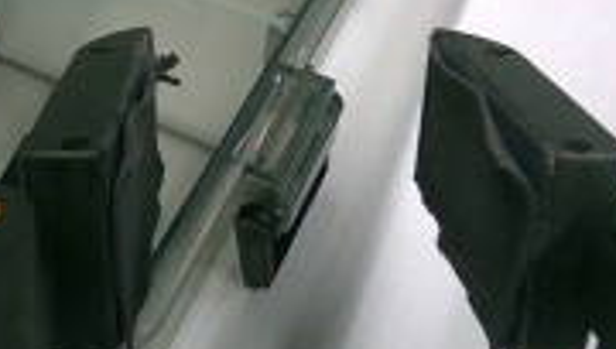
Operator: How far from the camera would you say the point at column 56, row 66 is? No need to be exact.
Robot: Looking through the camera, the point at column 56, row 66 is about 6 inches away.
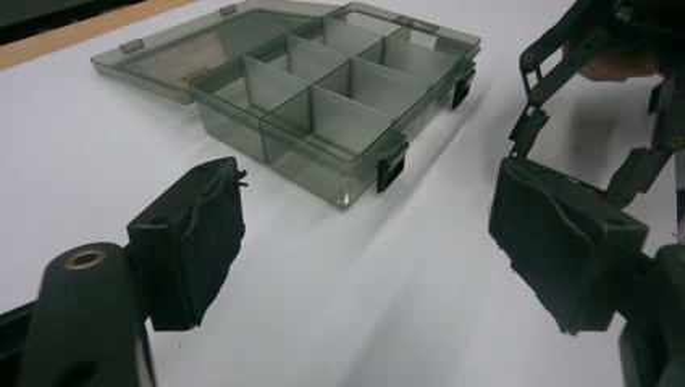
Operator: How far from the camera would you say the point at column 370, row 329 is? No need to be exact.
Robot: Looking through the camera, the point at column 370, row 329 is about 6 inches away.
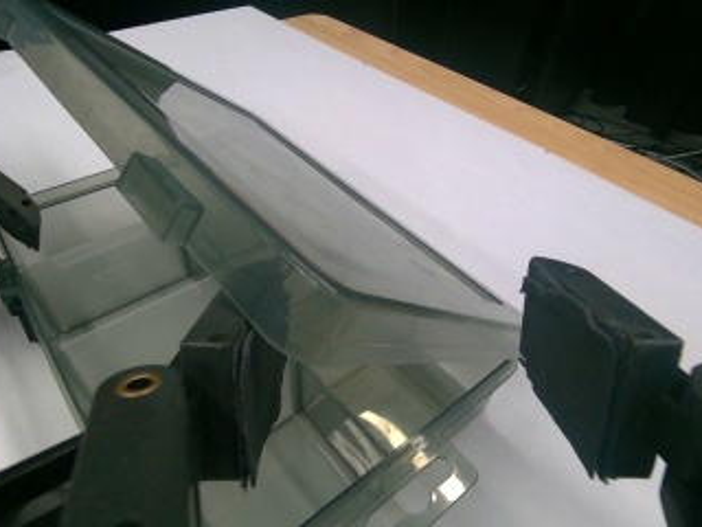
Operator: How far from the camera would you say the point at column 170, row 310 is? No need to be exact.
Robot: Looking through the camera, the point at column 170, row 310 is about 7 inches away.
